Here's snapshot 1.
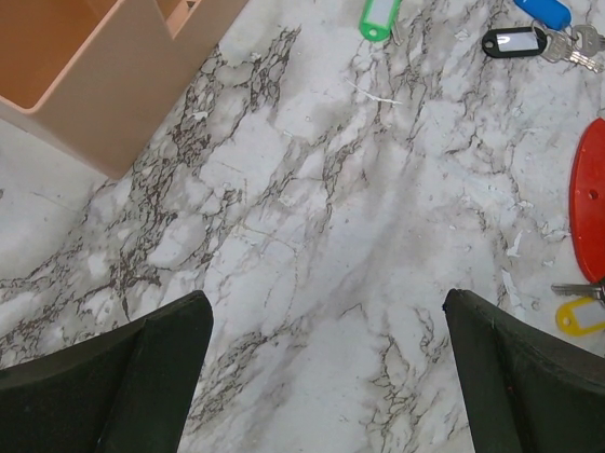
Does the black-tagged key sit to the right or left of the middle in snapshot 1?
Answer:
right
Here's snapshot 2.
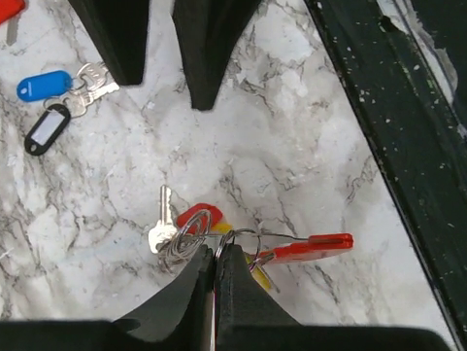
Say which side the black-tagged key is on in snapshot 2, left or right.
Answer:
left
